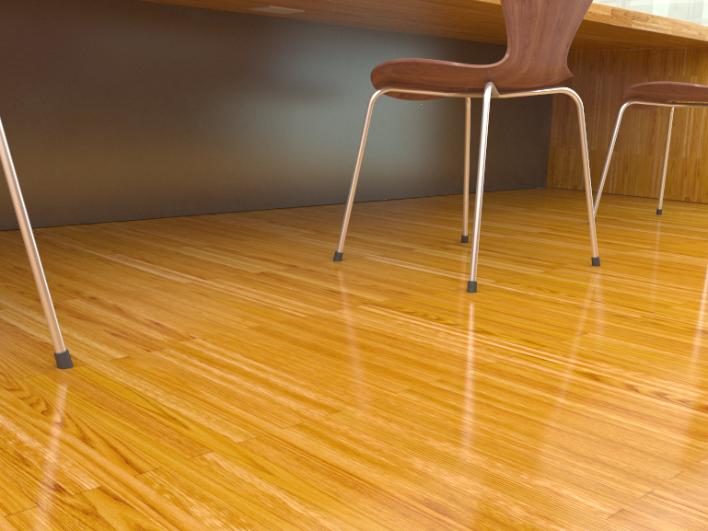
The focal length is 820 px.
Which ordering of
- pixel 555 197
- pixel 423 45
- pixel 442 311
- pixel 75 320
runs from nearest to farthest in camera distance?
pixel 75 320 → pixel 442 311 → pixel 423 45 → pixel 555 197

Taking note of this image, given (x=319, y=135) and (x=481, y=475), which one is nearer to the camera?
(x=481, y=475)

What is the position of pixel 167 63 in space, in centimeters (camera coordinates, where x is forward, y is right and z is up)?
(219, -49, 53)

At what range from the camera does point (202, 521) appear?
24.6 inches

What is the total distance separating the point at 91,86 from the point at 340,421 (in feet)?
4.97

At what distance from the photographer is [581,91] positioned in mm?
3277

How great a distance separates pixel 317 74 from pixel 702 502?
6.78ft

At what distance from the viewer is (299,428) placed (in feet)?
2.65

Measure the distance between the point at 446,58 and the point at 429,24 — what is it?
0.46m

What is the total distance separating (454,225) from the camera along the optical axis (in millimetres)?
2255

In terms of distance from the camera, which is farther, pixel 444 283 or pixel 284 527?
pixel 444 283

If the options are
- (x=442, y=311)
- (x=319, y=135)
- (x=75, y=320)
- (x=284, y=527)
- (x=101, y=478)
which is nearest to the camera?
(x=284, y=527)

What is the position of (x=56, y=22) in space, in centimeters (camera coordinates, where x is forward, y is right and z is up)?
(198, -70, 57)

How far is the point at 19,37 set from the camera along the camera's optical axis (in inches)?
76.1

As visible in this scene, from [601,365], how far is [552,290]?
44 centimetres

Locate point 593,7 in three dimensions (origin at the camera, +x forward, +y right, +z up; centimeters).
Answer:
(221, 65, 70)

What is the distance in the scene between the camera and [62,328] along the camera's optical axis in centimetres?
115

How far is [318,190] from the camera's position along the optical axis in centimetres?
260

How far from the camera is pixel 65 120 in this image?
6.67 ft

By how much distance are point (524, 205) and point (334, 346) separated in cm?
180

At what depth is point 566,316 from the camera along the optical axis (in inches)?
50.0

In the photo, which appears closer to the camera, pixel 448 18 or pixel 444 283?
pixel 444 283

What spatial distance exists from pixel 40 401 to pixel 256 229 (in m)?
1.24
